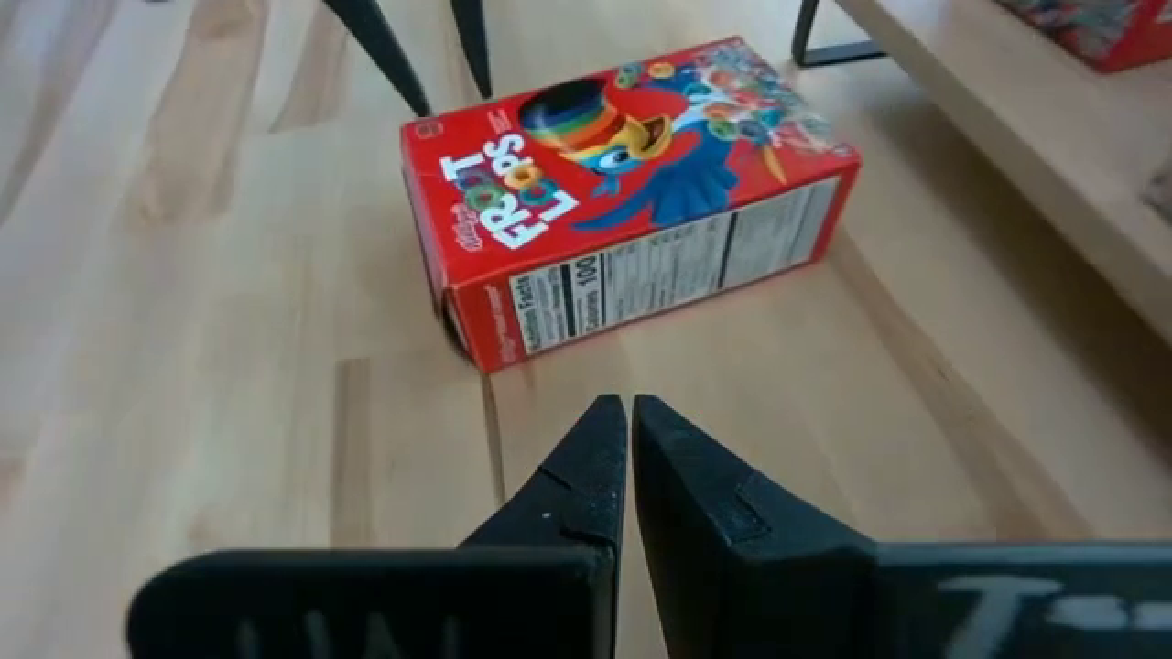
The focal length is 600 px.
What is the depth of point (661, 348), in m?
0.19
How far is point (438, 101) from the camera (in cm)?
27.3
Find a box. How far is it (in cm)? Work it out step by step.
Pixel: (632, 189)
Edges: (426, 253), (840, 142)
Apparent span = sqrt((840 - 426)**2 + (253 - 142)**2) = 429 px
Actual span ~ 12.4 cm
Depth = focal length * actual span / apparent span = 600 * 12.4 / 429 = 17.3 cm
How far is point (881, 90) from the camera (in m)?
0.26
